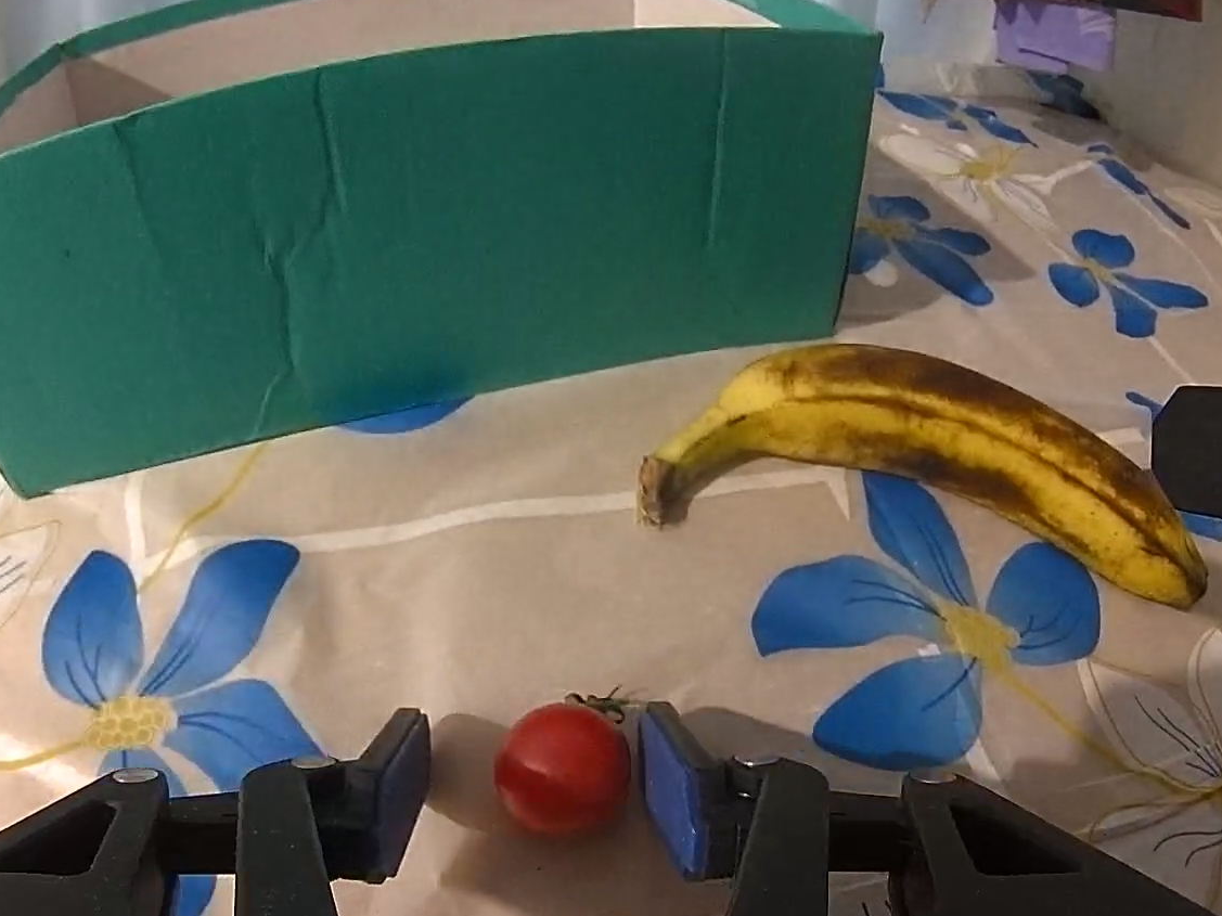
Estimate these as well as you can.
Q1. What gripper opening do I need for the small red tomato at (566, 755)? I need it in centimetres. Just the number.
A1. 2.5

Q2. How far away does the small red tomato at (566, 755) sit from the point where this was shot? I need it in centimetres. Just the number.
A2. 14.5

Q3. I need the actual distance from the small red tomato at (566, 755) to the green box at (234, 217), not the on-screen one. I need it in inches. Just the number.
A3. 5.9

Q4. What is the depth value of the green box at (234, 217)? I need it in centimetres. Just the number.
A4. 18.3

